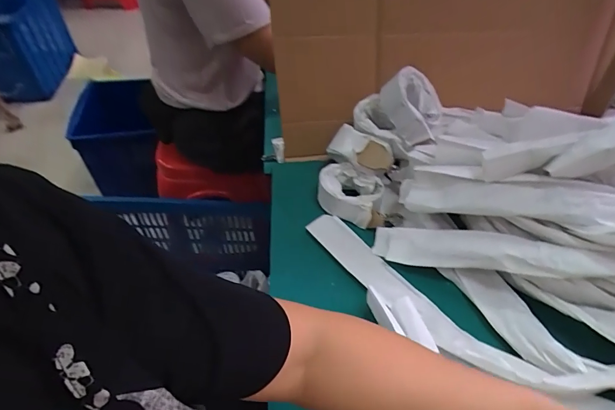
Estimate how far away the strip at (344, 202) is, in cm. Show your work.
Edges: (317, 195), (381, 195)
Actual size ~ 10.1 cm
Apparent size = 381 - 317 = 64 px
Focal length ~ 390 px
Distance = focal length * actual size / apparent size = 390 * 10.1 / 64 = 61.5 cm
